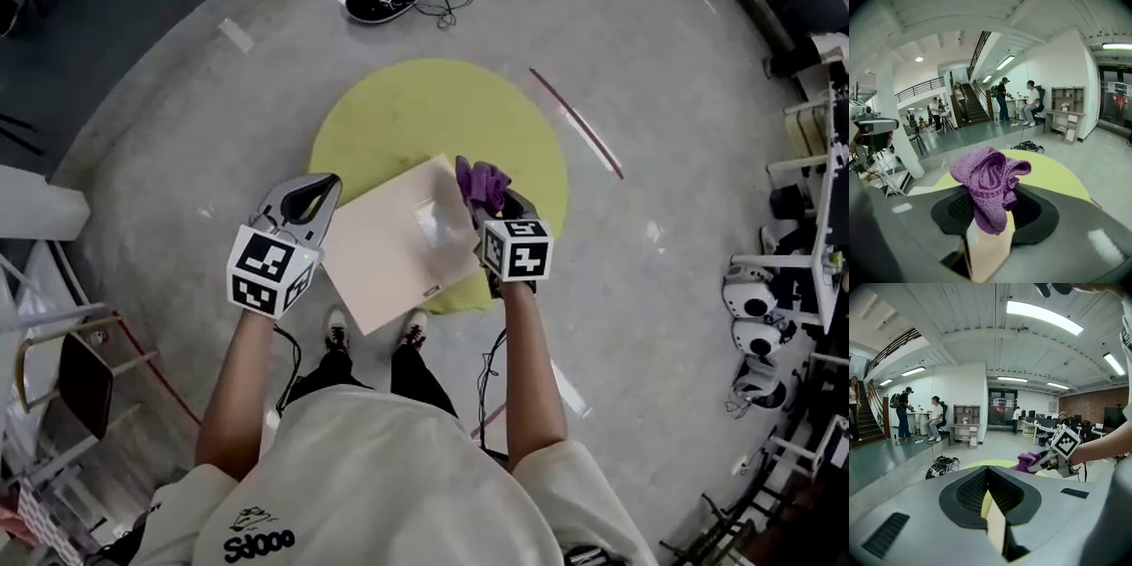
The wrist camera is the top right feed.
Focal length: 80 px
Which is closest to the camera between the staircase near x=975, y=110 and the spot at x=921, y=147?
the spot at x=921, y=147

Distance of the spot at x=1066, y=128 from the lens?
146.7 cm

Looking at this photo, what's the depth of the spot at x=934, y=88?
514.3 cm

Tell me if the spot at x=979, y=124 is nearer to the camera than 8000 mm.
yes

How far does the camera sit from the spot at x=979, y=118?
362.3 cm

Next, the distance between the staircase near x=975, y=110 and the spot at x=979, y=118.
61.3 cm

